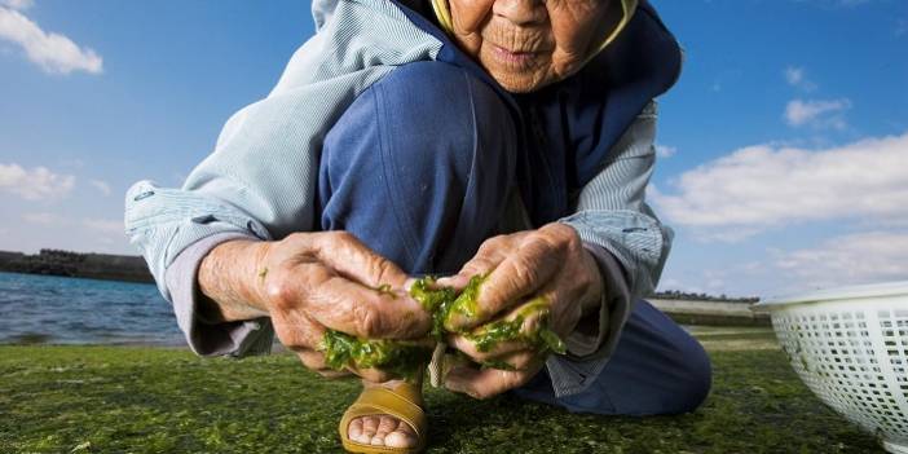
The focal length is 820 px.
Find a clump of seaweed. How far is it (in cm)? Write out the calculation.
Pixel: (441, 327)
Edge pixels: (320, 348), (547, 317)
Span in pixels = √((547 − 320)² + (348 − 317)²) = 229 px
Actual span ≈ 15.5 cm
Distance = focal length × actual span / span in pixels = 820 × 15.5 / 229 = 55.5 cm
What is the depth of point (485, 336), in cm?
56.0
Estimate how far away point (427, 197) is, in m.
0.76
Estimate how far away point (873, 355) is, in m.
0.76
